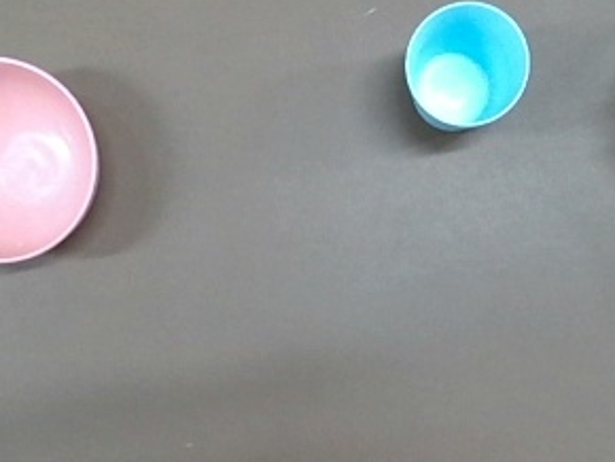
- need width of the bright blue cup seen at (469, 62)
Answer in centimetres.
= 8
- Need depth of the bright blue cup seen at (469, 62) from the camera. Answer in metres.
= 0.57
